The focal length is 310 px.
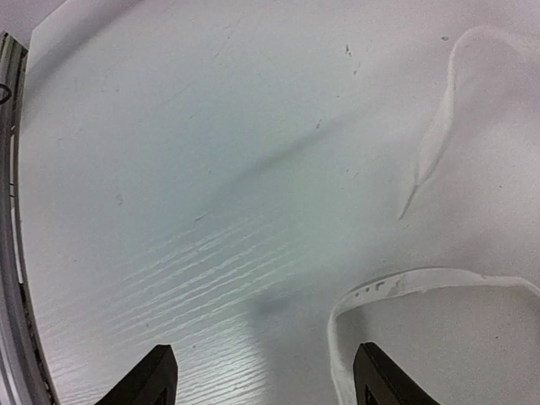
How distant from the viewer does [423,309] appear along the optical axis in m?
0.122

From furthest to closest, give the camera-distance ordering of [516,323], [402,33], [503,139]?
[402,33]
[503,139]
[516,323]

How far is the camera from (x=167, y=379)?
85mm

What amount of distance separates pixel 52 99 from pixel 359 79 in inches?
10.27

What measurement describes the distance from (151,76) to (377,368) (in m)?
0.214

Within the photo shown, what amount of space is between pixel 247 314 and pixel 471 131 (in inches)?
5.66

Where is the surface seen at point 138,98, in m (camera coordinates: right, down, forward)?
(-0.091, -0.072, 0.196)

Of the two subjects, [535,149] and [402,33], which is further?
[402,33]

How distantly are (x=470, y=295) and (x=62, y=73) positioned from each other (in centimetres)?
35.4

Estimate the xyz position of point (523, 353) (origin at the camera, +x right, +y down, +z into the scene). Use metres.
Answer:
(0.119, 0.071, 0.102)

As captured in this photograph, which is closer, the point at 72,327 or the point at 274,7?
the point at 72,327

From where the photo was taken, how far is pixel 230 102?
17.4 cm

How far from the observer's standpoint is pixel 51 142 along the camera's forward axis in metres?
0.213

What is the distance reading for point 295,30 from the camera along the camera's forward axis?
17.7 cm

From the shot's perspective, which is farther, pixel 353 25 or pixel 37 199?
pixel 37 199

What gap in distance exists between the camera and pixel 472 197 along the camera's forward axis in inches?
5.03

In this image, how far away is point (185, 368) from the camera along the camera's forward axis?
14.1 cm

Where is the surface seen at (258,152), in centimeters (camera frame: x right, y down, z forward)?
(-0.6, -2.6, 16.1)

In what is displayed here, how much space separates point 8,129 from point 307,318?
1.103 feet

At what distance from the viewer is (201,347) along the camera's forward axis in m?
0.142

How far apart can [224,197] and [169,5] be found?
183 millimetres

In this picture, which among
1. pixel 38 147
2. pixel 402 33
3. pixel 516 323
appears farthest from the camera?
pixel 38 147

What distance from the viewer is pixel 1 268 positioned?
0.191 metres
